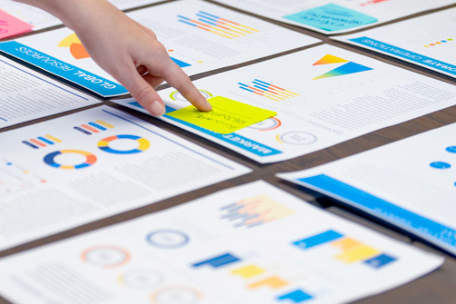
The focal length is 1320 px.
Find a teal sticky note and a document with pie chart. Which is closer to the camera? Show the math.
Teal sticky note: at (332, 17), depth ≈ 132.2 cm
Document with pie chart: at (60, 177), depth ≈ 98.2 cm
Compare the depths: 98.2 < 132.2
Closer to the camera: document with pie chart
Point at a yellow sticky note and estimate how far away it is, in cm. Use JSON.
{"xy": [223, 115], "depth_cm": 108.6}
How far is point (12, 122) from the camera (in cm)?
106.8
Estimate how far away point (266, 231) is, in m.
0.920
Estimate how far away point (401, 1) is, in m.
1.378
